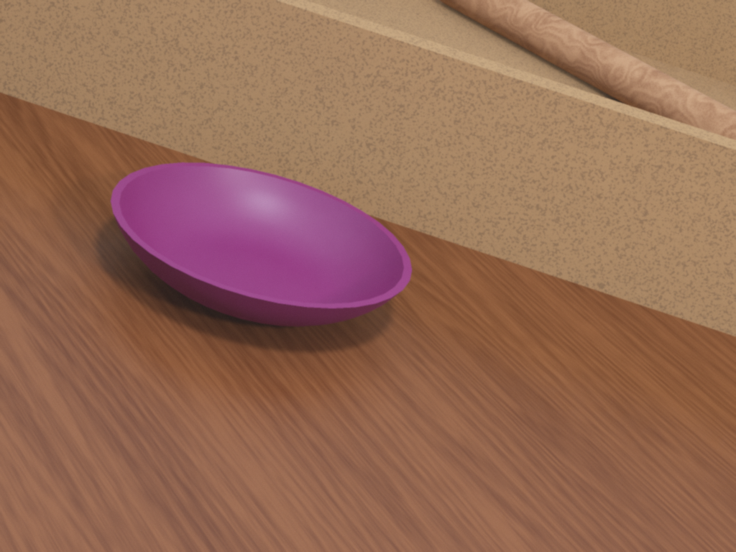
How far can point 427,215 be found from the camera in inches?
26.82

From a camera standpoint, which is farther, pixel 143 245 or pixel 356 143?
pixel 356 143

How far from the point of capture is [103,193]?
63.1cm

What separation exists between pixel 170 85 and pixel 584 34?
1.093 ft

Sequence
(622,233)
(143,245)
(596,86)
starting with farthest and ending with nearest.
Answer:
(596,86) > (622,233) > (143,245)

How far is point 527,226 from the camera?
676mm

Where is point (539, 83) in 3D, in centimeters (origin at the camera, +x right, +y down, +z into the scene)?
(6.8, -7.6, 65.5)

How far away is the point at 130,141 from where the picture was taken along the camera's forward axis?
68.5 cm

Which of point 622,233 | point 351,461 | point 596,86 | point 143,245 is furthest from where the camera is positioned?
point 596,86

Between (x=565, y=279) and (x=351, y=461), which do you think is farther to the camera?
(x=565, y=279)

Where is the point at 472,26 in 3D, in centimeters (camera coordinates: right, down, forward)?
(6.2, -14.8, 98.1)

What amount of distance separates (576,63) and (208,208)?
36.9 centimetres

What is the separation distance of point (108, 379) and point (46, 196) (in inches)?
5.04

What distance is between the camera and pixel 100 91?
0.686 m

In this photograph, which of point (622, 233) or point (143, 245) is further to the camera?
point (622, 233)

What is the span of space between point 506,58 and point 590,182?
29.0cm

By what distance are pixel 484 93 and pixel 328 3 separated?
303 mm

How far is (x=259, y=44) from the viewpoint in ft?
2.185

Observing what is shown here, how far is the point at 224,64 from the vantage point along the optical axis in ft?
2.204

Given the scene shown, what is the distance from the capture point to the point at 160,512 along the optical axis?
1.491 ft

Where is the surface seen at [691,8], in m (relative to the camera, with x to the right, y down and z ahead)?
(0.199, -0.164, 1.015)

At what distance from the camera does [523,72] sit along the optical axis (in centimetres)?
66.3

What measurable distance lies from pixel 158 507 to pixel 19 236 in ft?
0.522
